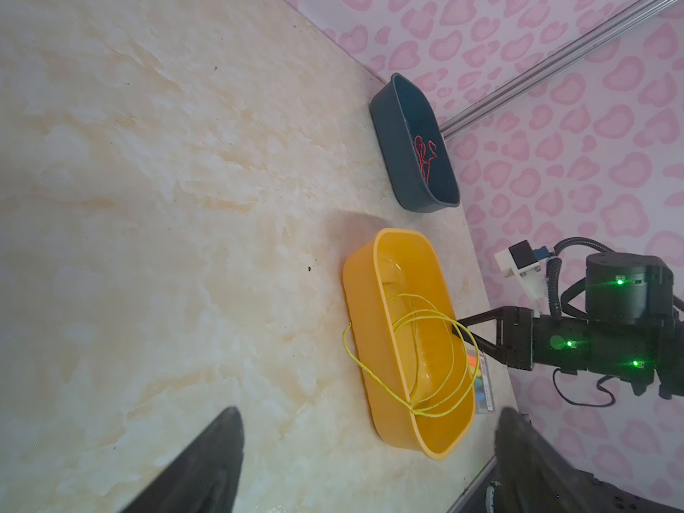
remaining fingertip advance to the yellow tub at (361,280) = 25.3 cm
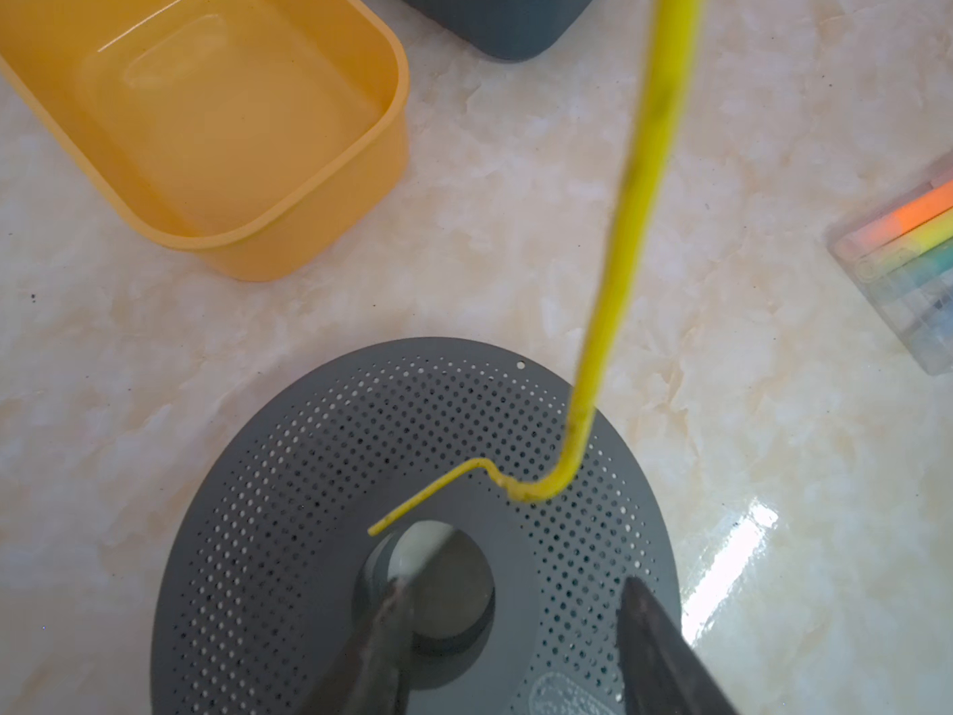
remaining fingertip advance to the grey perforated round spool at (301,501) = 7.6 cm
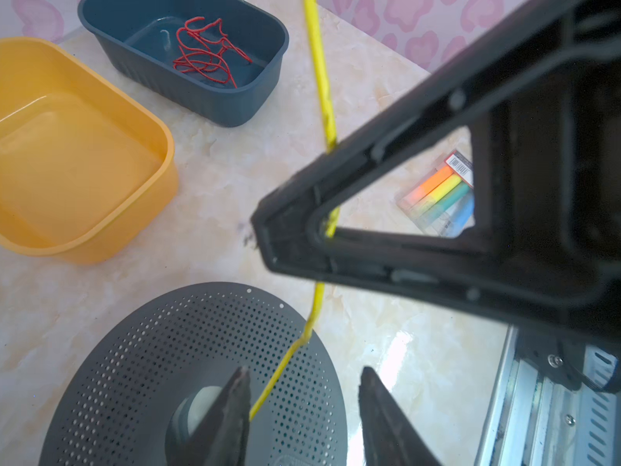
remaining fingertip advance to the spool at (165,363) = 7.1 cm
